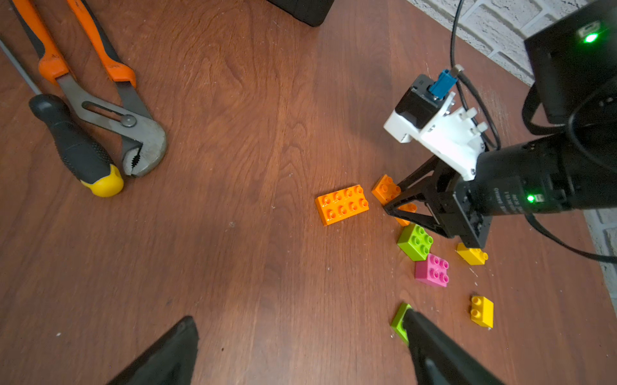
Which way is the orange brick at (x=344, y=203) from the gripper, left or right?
The lateral correction needed for the orange brick at (x=344, y=203) is to the right.
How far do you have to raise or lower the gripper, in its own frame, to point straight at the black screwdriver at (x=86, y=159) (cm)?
The up/down move of the end effector in its own frame that lines it up with the black screwdriver at (x=86, y=159) is 3.9 cm up.
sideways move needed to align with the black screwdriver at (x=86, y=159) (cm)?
Taken left-right from the claw, the black screwdriver at (x=86, y=159) is located 16.4 cm to the left.
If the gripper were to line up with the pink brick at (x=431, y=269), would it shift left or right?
Measured against the claw, the pink brick at (x=431, y=269) lies right.
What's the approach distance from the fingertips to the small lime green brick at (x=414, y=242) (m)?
Counting only the direction the gripper points, the small lime green brick at (x=414, y=242) is ahead of the jaw tips by 0.154 m.
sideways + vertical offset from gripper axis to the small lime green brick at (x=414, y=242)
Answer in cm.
To center the small lime green brick at (x=414, y=242) on the tool axis, the gripper moves 13.8 cm to the right and 8.0 cm down.
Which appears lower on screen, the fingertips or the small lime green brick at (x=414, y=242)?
In the frame, the fingertips appear lower than the small lime green brick at (x=414, y=242).
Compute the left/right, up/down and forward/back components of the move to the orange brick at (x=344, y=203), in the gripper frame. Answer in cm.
In the gripper frame, the offset from the fingertips to the orange brick at (x=344, y=203) is 4.9 cm to the right, 3.6 cm down and 16.9 cm forward.
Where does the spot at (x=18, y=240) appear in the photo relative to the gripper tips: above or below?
The spot at (x=18, y=240) appears above the gripper tips in the photo.
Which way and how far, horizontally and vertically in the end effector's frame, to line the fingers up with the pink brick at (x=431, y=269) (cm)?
The sideways and vertical offset from the gripper's axis to the pink brick at (x=431, y=269) is 16.3 cm to the right and 11.2 cm down.
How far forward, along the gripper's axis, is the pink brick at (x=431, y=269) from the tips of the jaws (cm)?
The fingertips would come level with the pink brick at (x=431, y=269) after a forward move of 14.5 cm.
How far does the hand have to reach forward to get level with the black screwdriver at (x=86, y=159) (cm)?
In the pointing direction, the distance still to close between the jaws and the black screwdriver at (x=86, y=159) is 9.6 cm.
